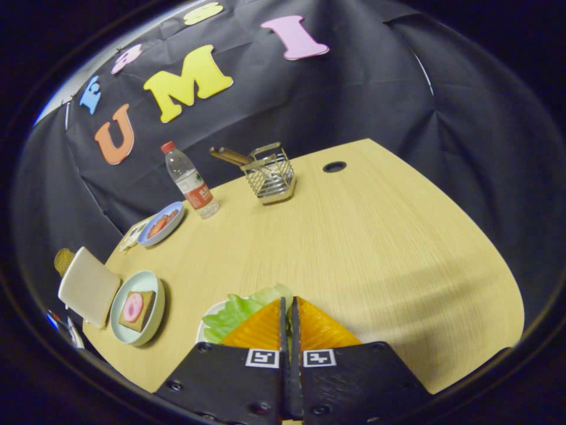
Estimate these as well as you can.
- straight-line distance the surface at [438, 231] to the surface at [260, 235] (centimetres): 27
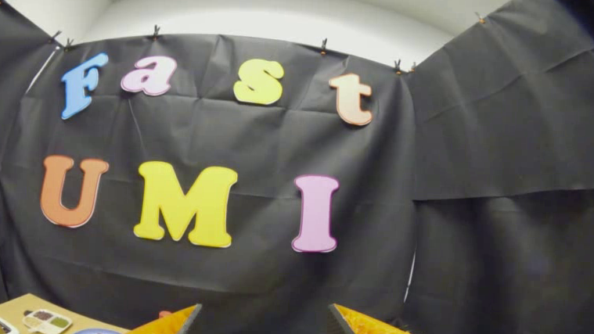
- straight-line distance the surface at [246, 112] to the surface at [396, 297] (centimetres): 107
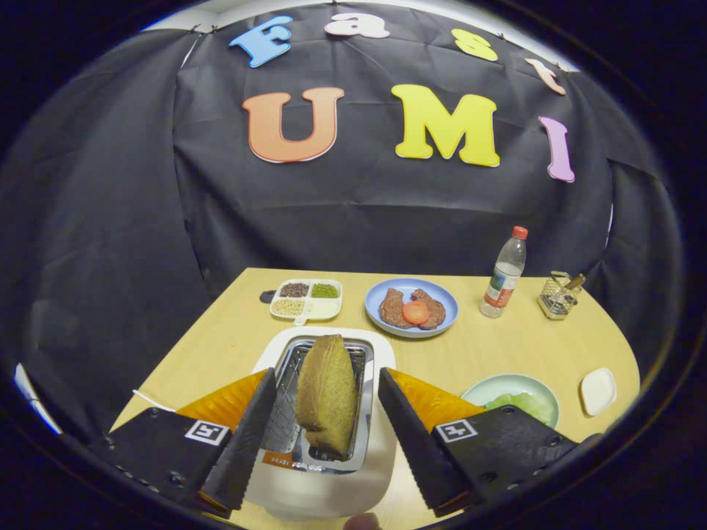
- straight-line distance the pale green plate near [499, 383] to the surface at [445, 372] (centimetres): 11
